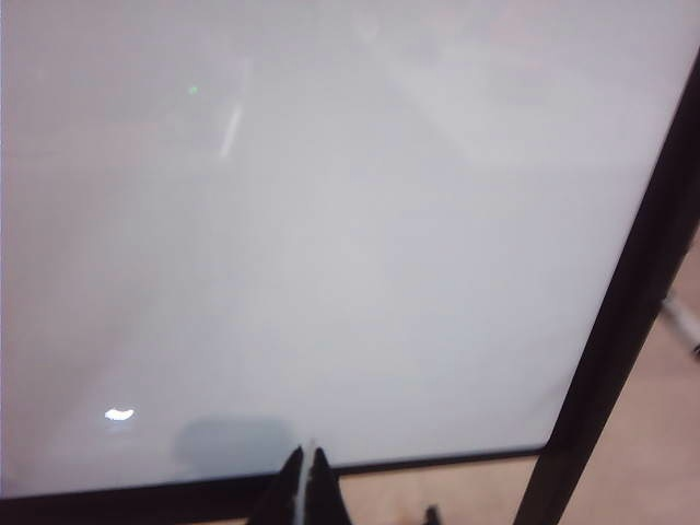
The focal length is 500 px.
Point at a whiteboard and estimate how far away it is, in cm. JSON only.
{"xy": [327, 218], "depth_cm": 29.9}
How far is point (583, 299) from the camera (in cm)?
36.2
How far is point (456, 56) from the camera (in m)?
0.258
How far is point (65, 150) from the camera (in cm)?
25.8
